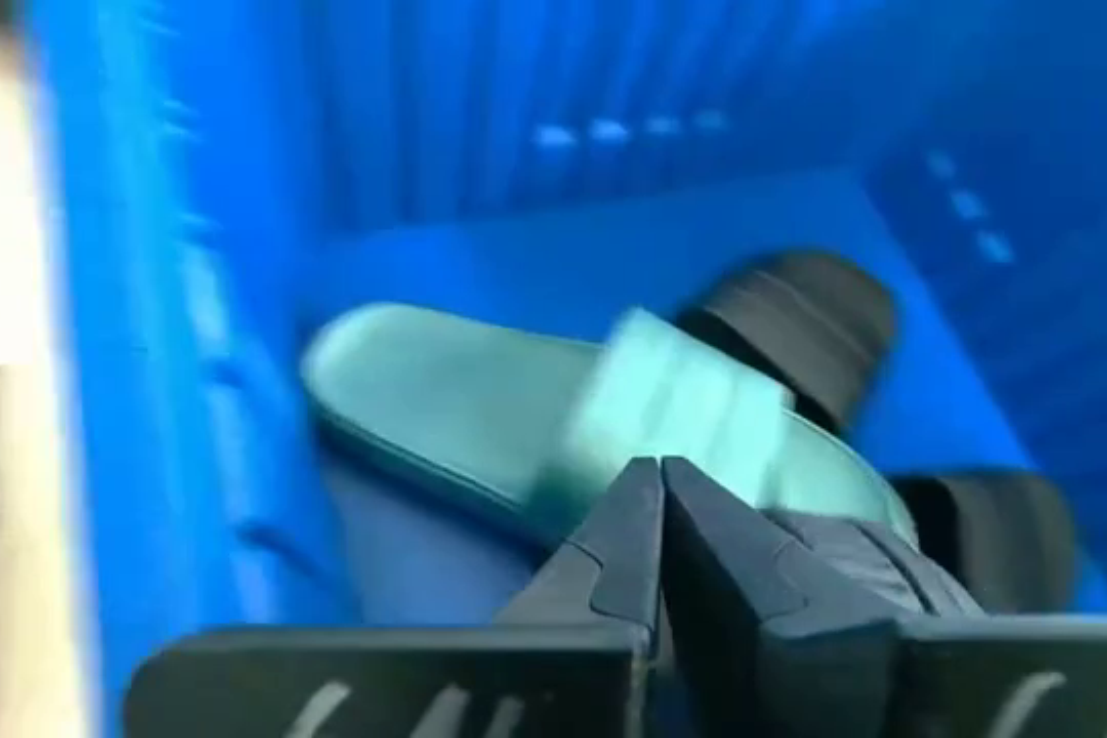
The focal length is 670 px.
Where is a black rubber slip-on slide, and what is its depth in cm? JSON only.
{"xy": [798, 316], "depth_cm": 34.8}
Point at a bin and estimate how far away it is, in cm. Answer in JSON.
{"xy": [970, 144], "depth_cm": 37.6}
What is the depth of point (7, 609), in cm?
24.3
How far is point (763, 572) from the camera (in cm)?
6.7
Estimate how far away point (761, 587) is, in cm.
6.5
